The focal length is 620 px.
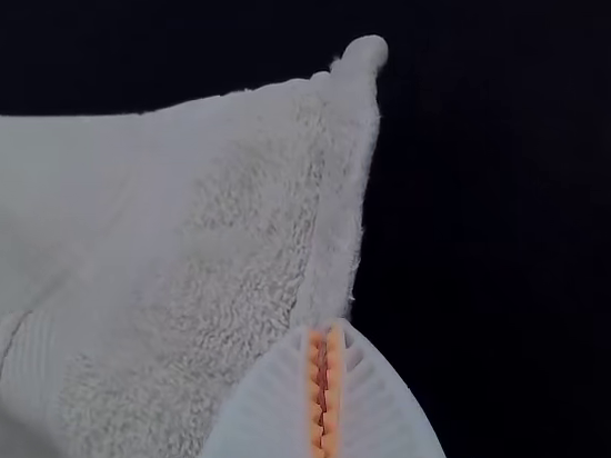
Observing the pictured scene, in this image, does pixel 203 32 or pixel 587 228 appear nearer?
pixel 587 228

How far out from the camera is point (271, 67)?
244 mm

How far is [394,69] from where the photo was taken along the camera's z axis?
0.231 meters

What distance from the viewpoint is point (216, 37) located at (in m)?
0.260

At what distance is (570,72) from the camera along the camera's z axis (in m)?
0.211

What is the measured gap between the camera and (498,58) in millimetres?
221

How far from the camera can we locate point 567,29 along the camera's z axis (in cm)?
21.8

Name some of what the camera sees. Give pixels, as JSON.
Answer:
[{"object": "towel", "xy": [221, 226]}]

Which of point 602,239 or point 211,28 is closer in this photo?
point 602,239

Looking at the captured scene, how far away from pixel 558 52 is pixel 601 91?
2.4cm

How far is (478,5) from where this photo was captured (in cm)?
23.3

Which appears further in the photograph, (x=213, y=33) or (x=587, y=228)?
(x=213, y=33)

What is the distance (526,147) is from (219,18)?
14.9 cm

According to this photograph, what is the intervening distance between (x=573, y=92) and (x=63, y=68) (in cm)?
24.2

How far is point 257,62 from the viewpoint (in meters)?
0.247

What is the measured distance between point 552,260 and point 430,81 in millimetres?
84

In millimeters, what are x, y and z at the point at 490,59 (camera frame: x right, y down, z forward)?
(72, -67, 222)

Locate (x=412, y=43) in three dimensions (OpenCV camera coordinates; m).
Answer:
(0.043, -0.074, 0.233)
